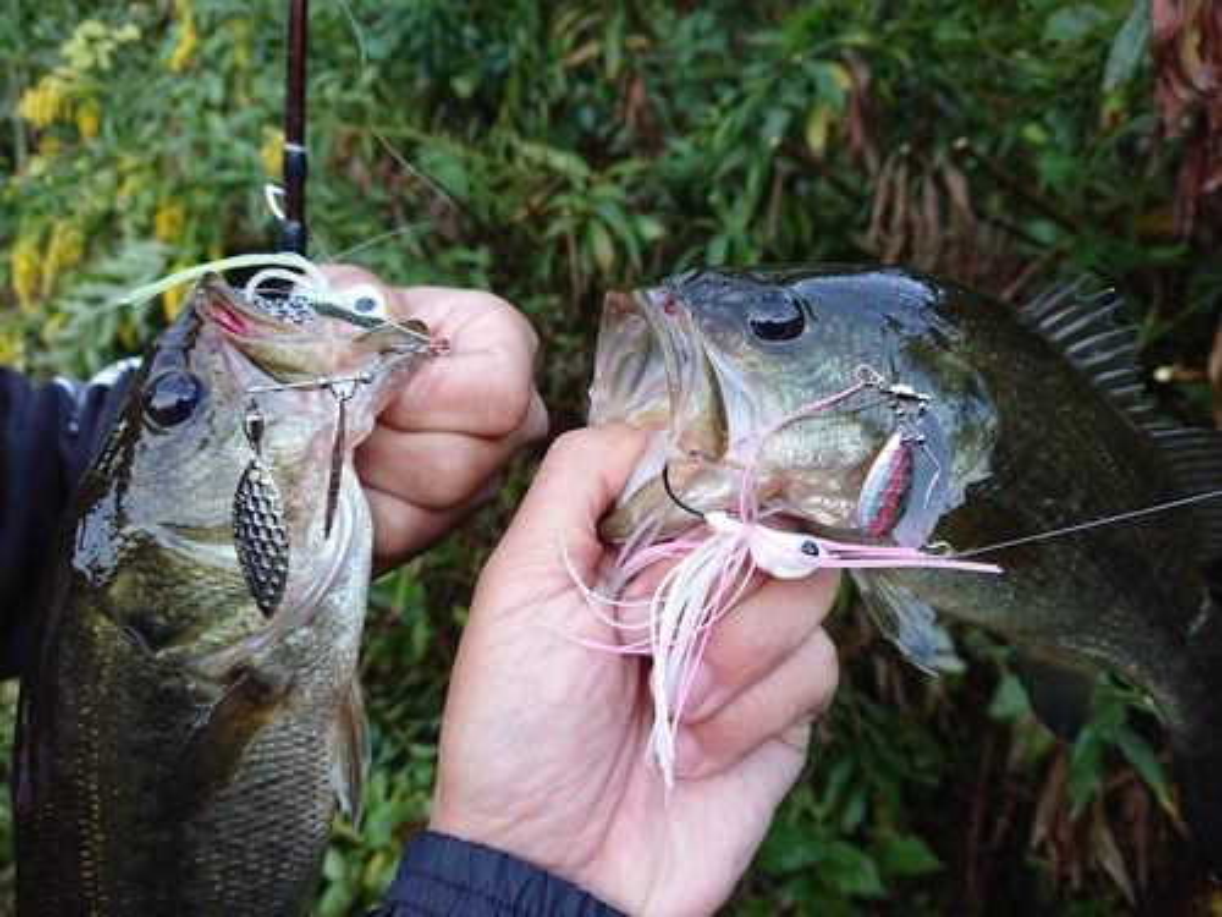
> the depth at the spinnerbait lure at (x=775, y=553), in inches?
~13.2 in
